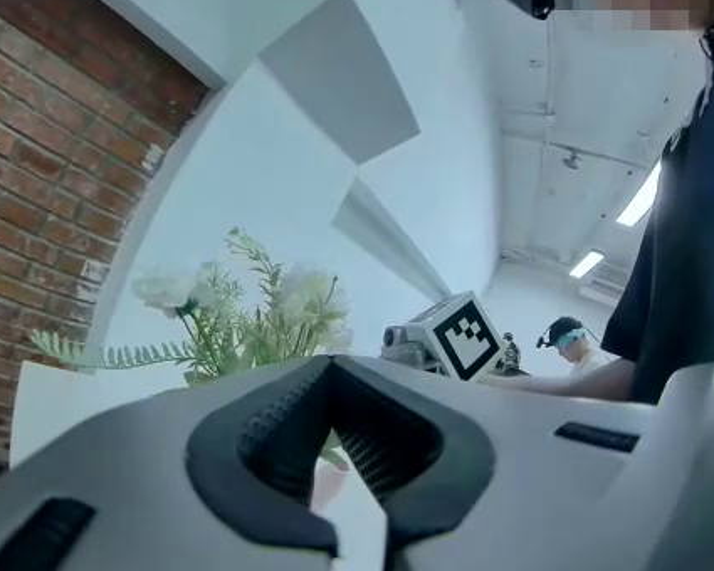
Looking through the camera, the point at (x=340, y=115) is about 20.7 in away.
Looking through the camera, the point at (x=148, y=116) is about 14.4 in away.
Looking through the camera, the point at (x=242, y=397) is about 3.0 in away.
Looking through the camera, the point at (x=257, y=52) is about 14.0 in away.
